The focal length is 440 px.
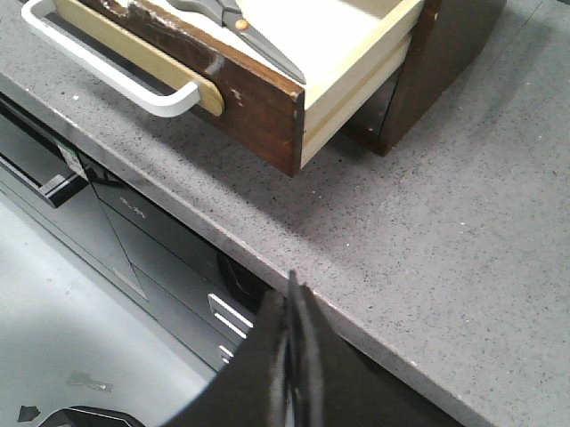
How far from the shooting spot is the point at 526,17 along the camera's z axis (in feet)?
2.051

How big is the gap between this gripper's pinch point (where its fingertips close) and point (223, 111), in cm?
20.6

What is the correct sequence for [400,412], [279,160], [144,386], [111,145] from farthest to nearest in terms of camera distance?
[144,386] → [111,145] → [279,160] → [400,412]

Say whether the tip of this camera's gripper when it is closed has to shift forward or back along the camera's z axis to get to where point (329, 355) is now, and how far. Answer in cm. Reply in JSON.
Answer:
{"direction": "back", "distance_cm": 3.6}

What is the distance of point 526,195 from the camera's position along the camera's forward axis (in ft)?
1.444

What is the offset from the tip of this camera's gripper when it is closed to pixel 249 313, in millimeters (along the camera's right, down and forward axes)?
(-46, 113, 459)

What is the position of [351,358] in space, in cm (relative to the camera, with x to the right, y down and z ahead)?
(1.2, 2.8, 7.9)

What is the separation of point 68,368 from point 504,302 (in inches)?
44.55

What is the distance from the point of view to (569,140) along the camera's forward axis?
48.9 cm

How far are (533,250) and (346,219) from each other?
170 millimetres

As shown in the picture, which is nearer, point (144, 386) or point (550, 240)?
point (550, 240)

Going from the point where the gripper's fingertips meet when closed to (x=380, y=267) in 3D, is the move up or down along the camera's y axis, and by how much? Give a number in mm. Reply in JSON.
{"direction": "down", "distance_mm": 24}

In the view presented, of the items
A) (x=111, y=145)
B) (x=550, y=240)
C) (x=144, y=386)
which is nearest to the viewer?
(x=550, y=240)

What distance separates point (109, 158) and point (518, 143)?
0.439 metres

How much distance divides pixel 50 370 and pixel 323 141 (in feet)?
3.764

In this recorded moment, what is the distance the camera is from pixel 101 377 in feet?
3.751

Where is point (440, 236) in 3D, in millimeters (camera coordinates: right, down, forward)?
(146, 30, 406)

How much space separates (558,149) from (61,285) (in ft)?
4.173

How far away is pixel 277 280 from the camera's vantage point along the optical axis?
1.269 feet

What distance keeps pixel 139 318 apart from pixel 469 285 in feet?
3.460

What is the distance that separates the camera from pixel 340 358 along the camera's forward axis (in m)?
0.079

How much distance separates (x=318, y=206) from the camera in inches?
16.40

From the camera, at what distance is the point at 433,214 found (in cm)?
42.0

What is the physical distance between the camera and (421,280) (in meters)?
0.379

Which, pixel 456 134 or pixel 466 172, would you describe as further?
pixel 456 134

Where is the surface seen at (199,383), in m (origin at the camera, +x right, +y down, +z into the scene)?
(-0.215, 0.471, 1.151)

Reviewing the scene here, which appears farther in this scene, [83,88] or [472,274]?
[83,88]
